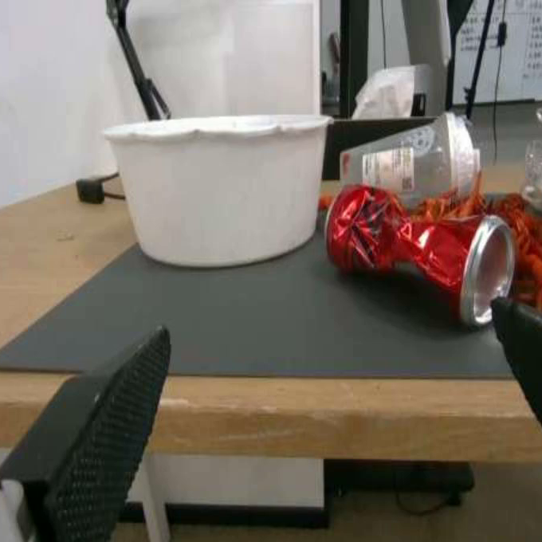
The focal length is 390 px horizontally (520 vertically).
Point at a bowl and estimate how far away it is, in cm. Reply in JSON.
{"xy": [222, 190], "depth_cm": 31.3}
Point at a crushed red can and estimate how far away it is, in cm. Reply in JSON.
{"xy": [464, 256], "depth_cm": 22.4}
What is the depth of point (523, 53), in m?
2.169
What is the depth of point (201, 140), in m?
0.296
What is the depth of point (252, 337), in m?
0.245
